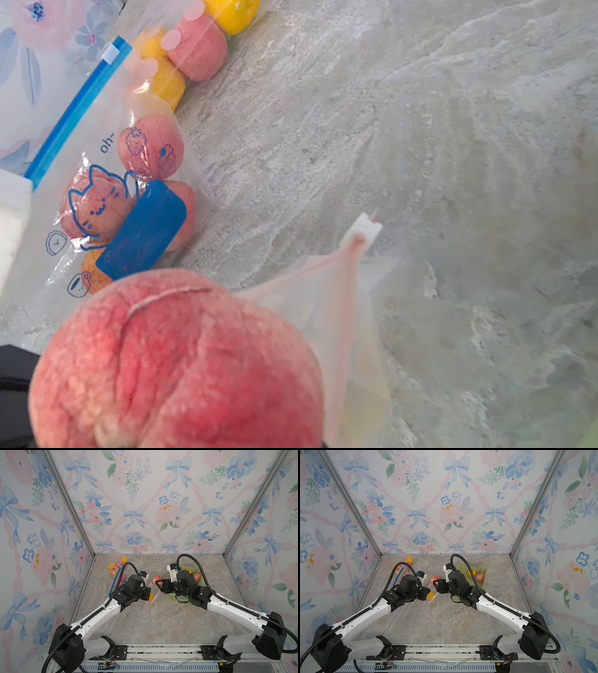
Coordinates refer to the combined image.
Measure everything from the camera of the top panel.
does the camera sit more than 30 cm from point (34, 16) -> yes
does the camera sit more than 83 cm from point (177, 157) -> no
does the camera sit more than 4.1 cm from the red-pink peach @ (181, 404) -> yes
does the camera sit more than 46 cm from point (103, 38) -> yes
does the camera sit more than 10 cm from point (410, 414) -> yes
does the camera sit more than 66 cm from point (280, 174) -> no
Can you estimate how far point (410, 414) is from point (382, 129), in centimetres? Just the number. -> 20.8
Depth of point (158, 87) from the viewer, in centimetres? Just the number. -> 44.4
